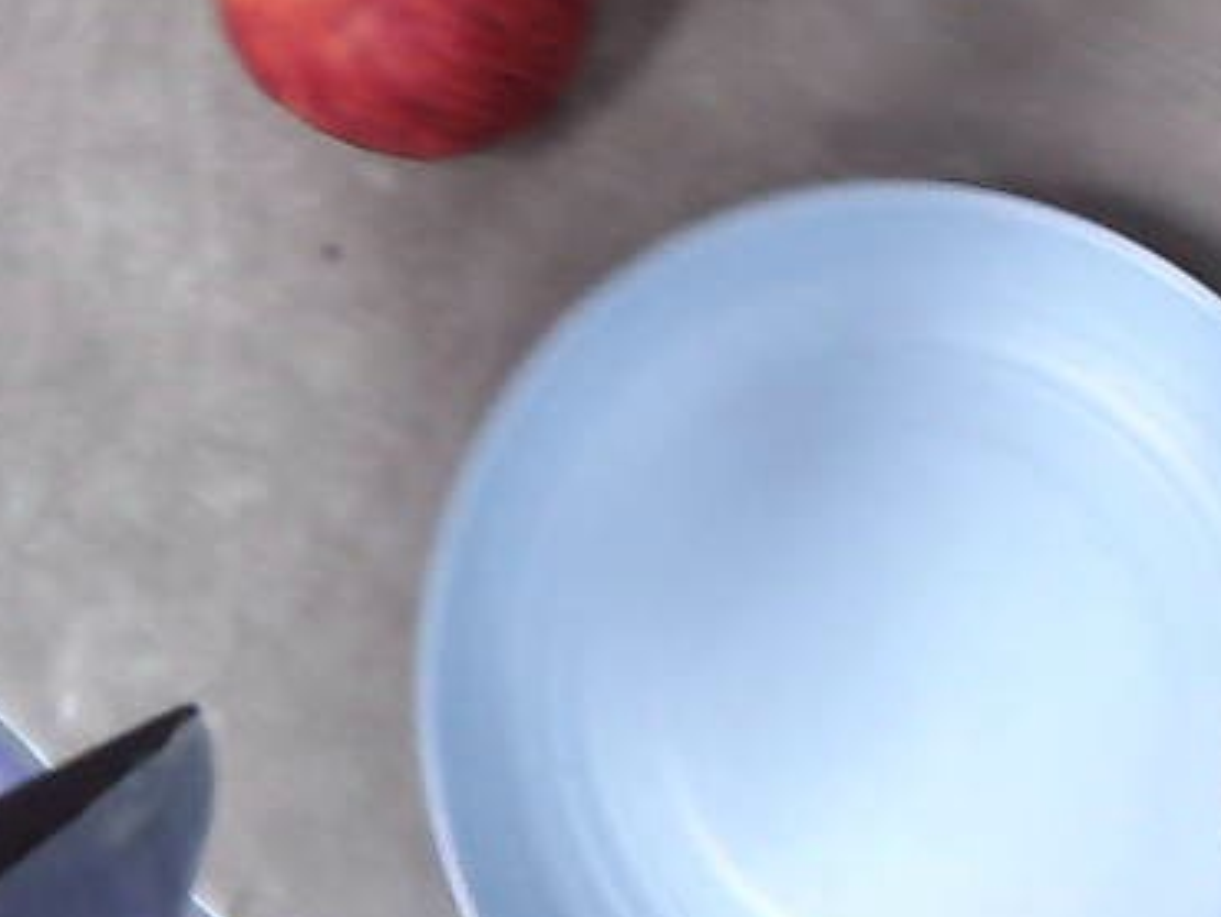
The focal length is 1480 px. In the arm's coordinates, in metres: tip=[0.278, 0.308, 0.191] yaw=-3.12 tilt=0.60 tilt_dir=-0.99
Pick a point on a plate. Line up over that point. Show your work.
Plate: at (945, 707)
Where the gripper would land: (1034, 703)
Error right in the image: about -0.018 m
Error up in the image: about -0.002 m
Image right, in the arm's axes = (cos(yaw), sin(yaw)) = (cos(-3.12), sin(-3.12)) = (-1.000, -0.022)
Image up, in the arm's axes = (-sin(yaw), cos(yaw)) = (0.022, -1.000)
Move = error right * image right + error up * image up = -0.018 * (-1.000, -0.022) + (-0.002) * (0.022, -1.000) = (0.018, 0.002) m
New position = tip + move = (0.278, 0.308) + (0.018, 0.002) = (0.296, 0.310) m
Length of the move = sqrt(0.018^2 + 0.002^2) = 0.018 m
Lined up before moving (within 0.02 m)? 0.018 < 0.02, so yes
